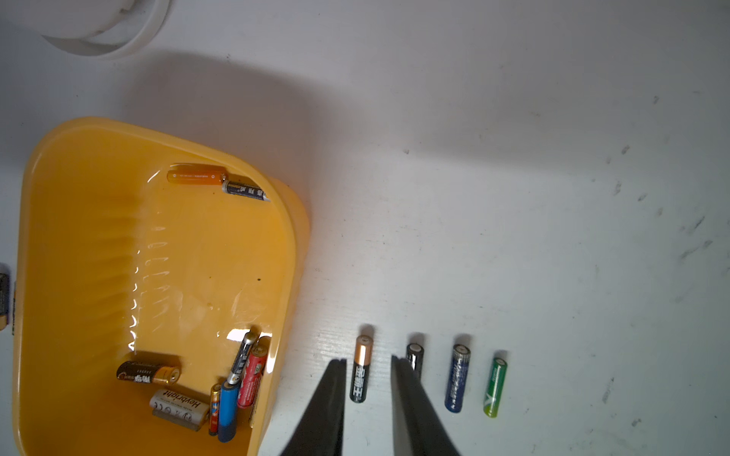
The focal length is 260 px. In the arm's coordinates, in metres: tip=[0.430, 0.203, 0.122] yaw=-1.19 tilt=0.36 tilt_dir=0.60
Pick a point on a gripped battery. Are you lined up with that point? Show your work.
Gripped battery: pixel (363, 344)
Where the gripper would land: (376, 278)
Error right in the picture ≈ -0.009 m
Error up in the picture ≈ -0.047 m
Picture right, in the arm's axes = (cos(yaw), sin(yaw)) = (cos(-1.19), sin(-1.19)) = (0.372, -0.928)
Picture up, in the arm's axes = (-sin(yaw), cos(yaw)) = (0.928, 0.372)
Move = error right * picture right + error up * picture up = -0.009 * (0.372, -0.928) + (-0.047) * (0.928, 0.372) = (-0.047, -0.009) m
New position = tip + move = (0.430, 0.203) + (-0.047, -0.009) = (0.383, 0.194) m
Distance to move = sqrt((-0.047)^2 + (-0.009)^2) = 0.048 m
Lined up (within 0.02 m)? 0.048 >= 0.02, so no
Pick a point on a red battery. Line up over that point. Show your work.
Red battery: pixel (257, 358)
Where the gripper would land: (376, 278)
Error right in the picture ≈ -0.096 m
Error up in the picture ≈ -0.062 m
Picture right, in the arm's axes = (cos(yaw), sin(yaw)) = (cos(-1.19), sin(-1.19)) = (0.372, -0.928)
Picture up, in the arm's axes = (-sin(yaw), cos(yaw)) = (0.928, 0.372)
Move = error right * picture right + error up * picture up = -0.096 * (0.372, -0.928) + (-0.062) * (0.928, 0.372) = (-0.093, 0.066) m
New position = tip + move = (0.430, 0.203) + (-0.093, 0.066) = (0.337, 0.269) m
Distance to move = sqrt((-0.093)^2 + 0.066^2) = 0.114 m
Lined up before moving (within 0.02 m)? 0.114 >= 0.02, so no
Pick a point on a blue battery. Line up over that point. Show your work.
Blue battery: pixel (229, 390)
Where the gripper would land: (376, 278)
Error right in the picture ≈ -0.120 m
Error up in the picture ≈ -0.090 m
Picture right, in the arm's axes = (cos(yaw), sin(yaw)) = (cos(-1.19), sin(-1.19)) = (0.372, -0.928)
Picture up, in the arm's axes = (-sin(yaw), cos(yaw)) = (0.928, 0.372)
Move = error right * picture right + error up * picture up = -0.120 * (0.372, -0.928) + (-0.090) * (0.928, 0.372) = (-0.128, 0.078) m
New position = tip + move = (0.430, 0.203) + (-0.128, 0.078) = (0.302, 0.281) m
Distance to move = sqrt((-0.128)^2 + 0.078^2) = 0.150 m
Lined up before moving (within 0.02 m)? 0.150 >= 0.02, so no
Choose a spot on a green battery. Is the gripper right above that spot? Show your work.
Green battery: pixel (492, 396)
Where the gripper would land: (376, 278)
Error right in the picture ≈ 0.092 m
Error up in the picture ≈ -0.084 m
Picture right, in the arm's axes = (cos(yaw), sin(yaw)) = (cos(-1.19), sin(-1.19)) = (0.372, -0.928)
Picture up, in the arm's axes = (-sin(yaw), cos(yaw)) = (0.928, 0.372)
Move = error right * picture right + error up * picture up = 0.092 * (0.372, -0.928) + (-0.084) * (0.928, 0.372) = (-0.044, -0.117) m
New position = tip + move = (0.430, 0.203) + (-0.044, -0.117) = (0.386, 0.086) m
Distance to move = sqrt((-0.044)^2 + (-0.117)^2) = 0.125 m
Lined up (within 0.02 m)? 0.125 >= 0.02, so no
